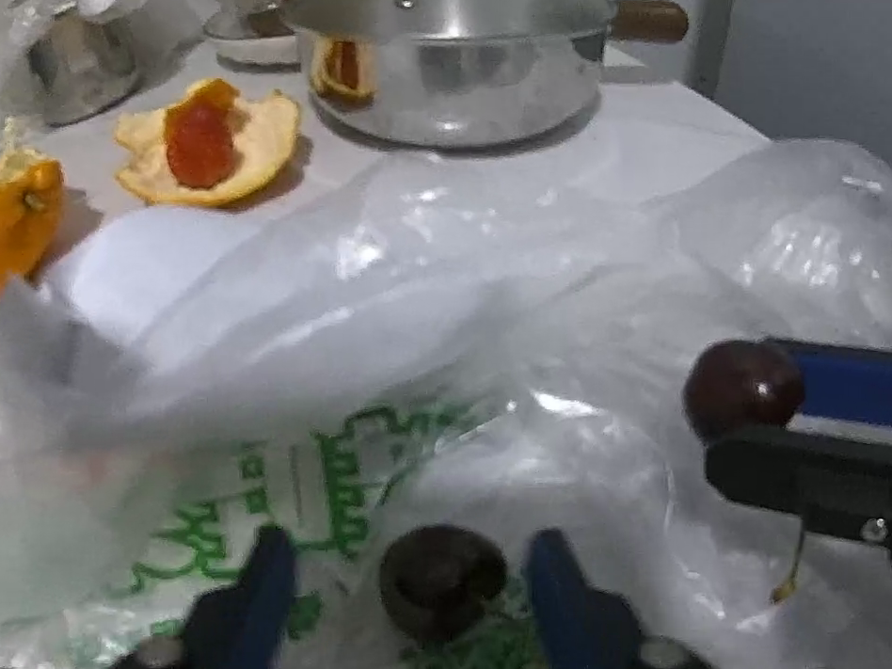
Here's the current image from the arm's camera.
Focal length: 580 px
Left/right direction to push the strawberry at (210, 145) to the dark cherry: right.
Left/right direction to push the strawberry at (210, 145) to the lidded steel pot at (449, 66): right.
Considering only the image's vertical axis, the way the lidded steel pot at (449, 66) lies from the dark cherry is up.
The vertical direction in the picture that takes the dark cherry to the strawberry at (210, 145) is up.
With the dark cherry as reference, camera depth of the lidded steel pot at (449, 66): farther.
Camera depth of the strawberry at (210, 145) relative to the dark cherry: farther.
